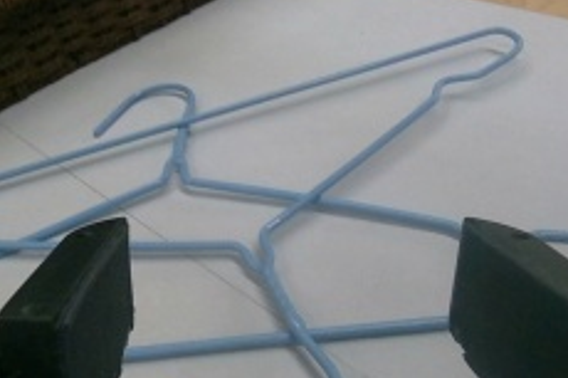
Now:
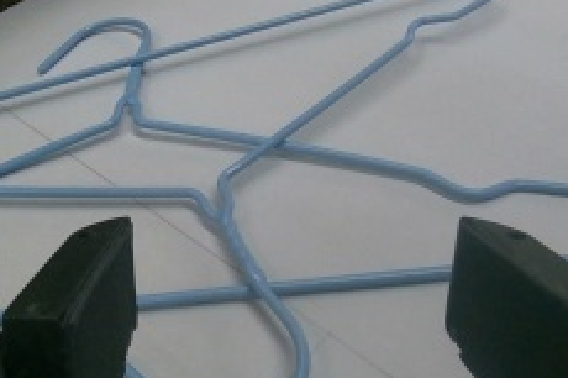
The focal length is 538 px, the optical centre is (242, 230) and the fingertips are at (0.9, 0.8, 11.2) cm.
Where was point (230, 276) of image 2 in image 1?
[272, 323]
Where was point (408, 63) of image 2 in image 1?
[436, 119]
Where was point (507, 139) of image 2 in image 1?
[532, 191]
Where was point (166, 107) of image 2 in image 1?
[210, 166]
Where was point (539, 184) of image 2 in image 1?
[563, 233]
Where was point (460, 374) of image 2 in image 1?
out of view
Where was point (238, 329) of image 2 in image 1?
[281, 373]
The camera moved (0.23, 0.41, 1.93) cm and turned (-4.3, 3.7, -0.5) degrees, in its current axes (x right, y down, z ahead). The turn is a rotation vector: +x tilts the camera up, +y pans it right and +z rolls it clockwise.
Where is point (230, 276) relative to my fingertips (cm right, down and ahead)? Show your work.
Same point in image 1: (272, 323)
Lens distortion: small
With the camera's turn undone = (272, 323) rotated by (4.3, -3.7, 0.5) degrees = (236, 282)
Disparity in x = 236 - 230 = 6 px, too small to triangulate
Depth by eye ≈ 19.4 cm
Right of the camera = (x - centre x) * depth / focal length = (230 - 242) * 19.4 / 538 = -0.4 cm
Down from the camera = (y - centre y) * depth / focal length = (276 - 230) * 19.4 / 538 = 1.7 cm
From the fingertips = (right, down, depth) - fingertips = (-0.4, 1.7, 19.4) - (0.9, 0.8, 11.2) = (-1.3, 0.9, 8.2) cm
Between the fingers? no
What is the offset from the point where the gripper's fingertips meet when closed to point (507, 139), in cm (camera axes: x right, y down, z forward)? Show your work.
Same point in image 1: (532, 191)
Lens distortion: small
With the camera's turn undone = (532, 191) rotated by (4.3, -3.7, 0.5) degrees = (491, 154)
Disparity in x = 491 - 507 = -16 px
Pixels from centre = 491 - 242 = 249 px
Depth = (focal length * move right - pixels from centre * move ahead) / disparity = (538 * 0.23 - 249 * 1.93) / (-16) = (123.74 - 480.57) / (-16) = -356.83 / (-16) = 22.3 cm
Right of the camera = (x - centre x) * depth / focal length = (507 - 242) * 22.3 / 538 = 11.0 cm
Down from the camera = (y - centre y) * depth / focal length = (139 - 230) * 22.3 / 538 = -3.8 cm
From the fingertips = (right, down, depth) - fingertips = (11.0, -3.8, 22.3) - (0.9, 0.8, 11.2) = (10.1, -4.6, 11.1) cm
Between the fingers? no
